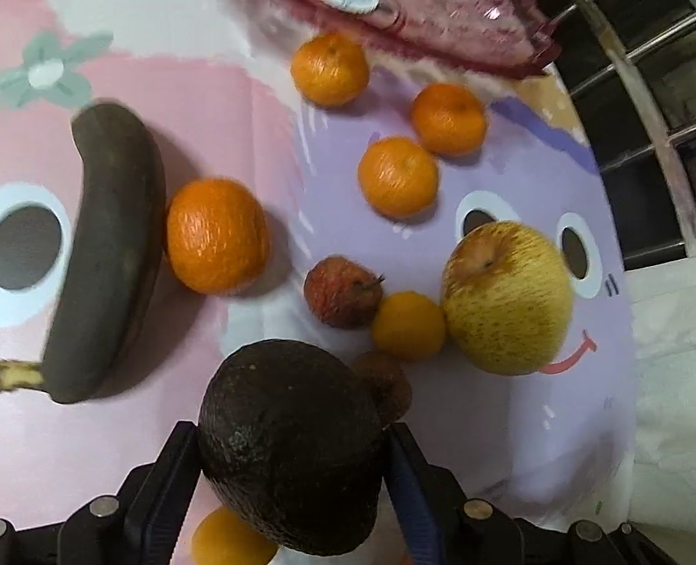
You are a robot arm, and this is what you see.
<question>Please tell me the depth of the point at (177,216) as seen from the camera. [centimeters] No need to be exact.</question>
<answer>13 centimeters</answer>
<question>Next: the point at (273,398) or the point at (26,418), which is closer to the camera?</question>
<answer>the point at (273,398)</answer>
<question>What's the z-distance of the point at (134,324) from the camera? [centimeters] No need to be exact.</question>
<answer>12 centimeters</answer>
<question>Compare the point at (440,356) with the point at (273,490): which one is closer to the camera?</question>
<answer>the point at (273,490)</answer>
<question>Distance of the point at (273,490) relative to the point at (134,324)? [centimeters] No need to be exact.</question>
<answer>7 centimeters</answer>
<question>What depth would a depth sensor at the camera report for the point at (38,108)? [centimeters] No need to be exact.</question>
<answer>14 centimeters</answer>
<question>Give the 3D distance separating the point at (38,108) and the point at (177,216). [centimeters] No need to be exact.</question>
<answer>12 centimeters</answer>
